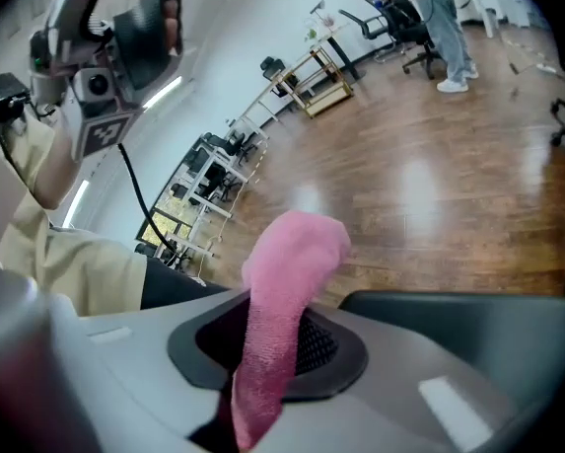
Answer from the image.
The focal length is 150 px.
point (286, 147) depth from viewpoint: 197 centimetres
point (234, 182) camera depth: 284 centimetres
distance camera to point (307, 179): 132 centimetres
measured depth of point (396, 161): 75 centimetres
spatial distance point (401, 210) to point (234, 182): 283 centimetres
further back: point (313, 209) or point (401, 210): Point (313, 209)
